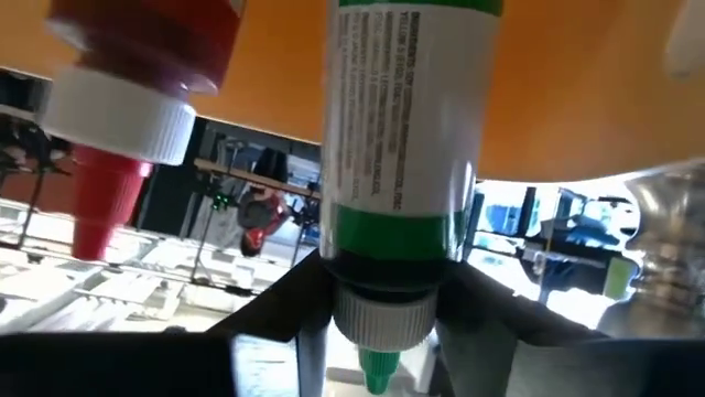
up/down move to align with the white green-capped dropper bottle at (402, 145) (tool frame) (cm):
4 up
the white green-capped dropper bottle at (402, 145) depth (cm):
7
